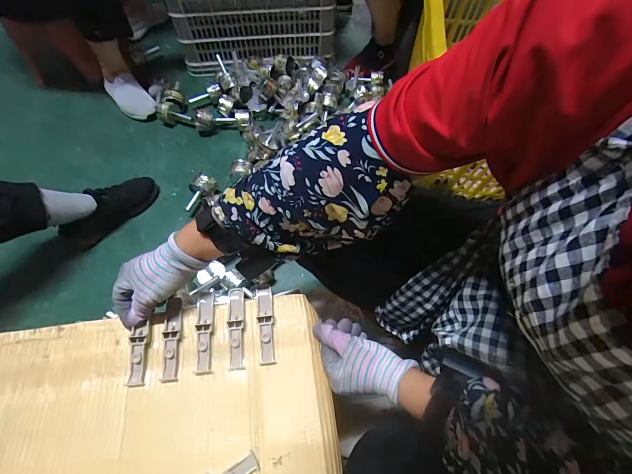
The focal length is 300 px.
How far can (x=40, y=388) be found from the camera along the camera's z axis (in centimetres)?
35.9

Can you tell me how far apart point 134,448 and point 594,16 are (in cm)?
52.0

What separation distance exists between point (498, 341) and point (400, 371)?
0.107 metres

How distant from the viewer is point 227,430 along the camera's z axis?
0.342 meters

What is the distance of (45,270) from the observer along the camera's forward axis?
712 millimetres

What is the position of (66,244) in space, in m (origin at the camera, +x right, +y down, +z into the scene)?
(-0.607, 0.019, 0.726)

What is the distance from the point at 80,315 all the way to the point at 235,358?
0.515 metres

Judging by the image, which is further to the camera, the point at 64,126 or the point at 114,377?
the point at 64,126

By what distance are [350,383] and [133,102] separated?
39.64 inches

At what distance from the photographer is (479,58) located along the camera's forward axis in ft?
0.621

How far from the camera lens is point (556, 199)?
20.6 centimetres

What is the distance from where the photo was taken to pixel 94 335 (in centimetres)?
38.1

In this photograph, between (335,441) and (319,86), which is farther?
(319,86)

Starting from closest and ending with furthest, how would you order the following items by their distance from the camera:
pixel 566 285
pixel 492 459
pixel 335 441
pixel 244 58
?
pixel 566 285
pixel 492 459
pixel 335 441
pixel 244 58

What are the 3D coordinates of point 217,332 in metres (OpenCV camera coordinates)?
(-0.128, 0.123, 0.385)

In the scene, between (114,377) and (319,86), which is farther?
(319,86)

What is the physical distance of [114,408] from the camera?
13.79 inches

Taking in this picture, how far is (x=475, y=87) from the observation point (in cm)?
19.3

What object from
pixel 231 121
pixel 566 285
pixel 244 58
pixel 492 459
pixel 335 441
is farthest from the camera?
pixel 244 58

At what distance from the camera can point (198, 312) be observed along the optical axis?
0.392 meters

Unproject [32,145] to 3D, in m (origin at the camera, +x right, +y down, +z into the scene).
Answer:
(-0.899, -0.289, 0.945)

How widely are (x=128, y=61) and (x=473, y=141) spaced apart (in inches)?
44.99

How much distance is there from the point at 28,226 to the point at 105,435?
1.618 ft
